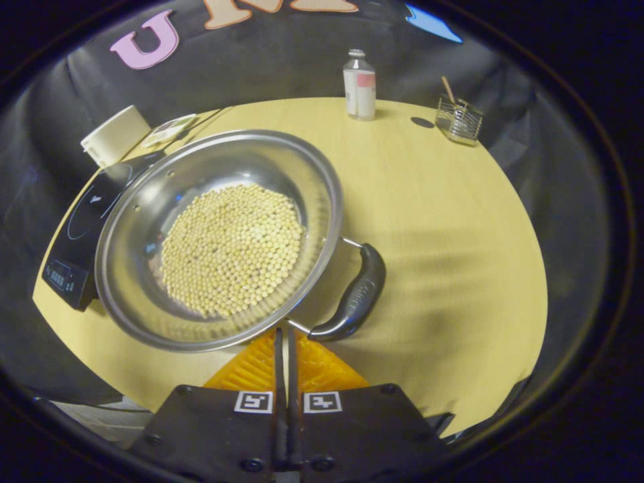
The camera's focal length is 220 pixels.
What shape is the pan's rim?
Round

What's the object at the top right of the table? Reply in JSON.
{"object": "wire basket"}

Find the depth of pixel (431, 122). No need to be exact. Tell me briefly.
Somewhere near 15 in.

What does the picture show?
A gripper reaches towards a metal pan of pale round beans resting on a cooktop on a light wooden table, with a bottle and a wire basket behind.

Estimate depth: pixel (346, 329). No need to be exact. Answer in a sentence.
It's 5 in away.

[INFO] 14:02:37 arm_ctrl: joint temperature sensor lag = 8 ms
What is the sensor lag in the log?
8 ms

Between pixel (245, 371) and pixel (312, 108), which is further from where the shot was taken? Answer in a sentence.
Pixel (312, 108) is further away.

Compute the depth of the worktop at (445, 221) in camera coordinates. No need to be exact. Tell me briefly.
Somewhere near 10 in.

